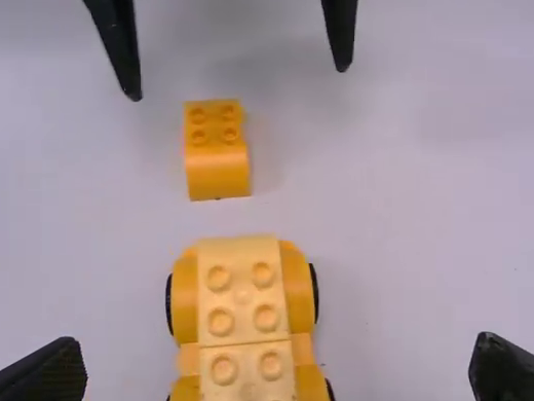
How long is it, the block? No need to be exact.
approximately 2 inches
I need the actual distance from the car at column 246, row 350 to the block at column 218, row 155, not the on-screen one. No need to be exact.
approximately 4 inches
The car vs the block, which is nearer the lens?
the car
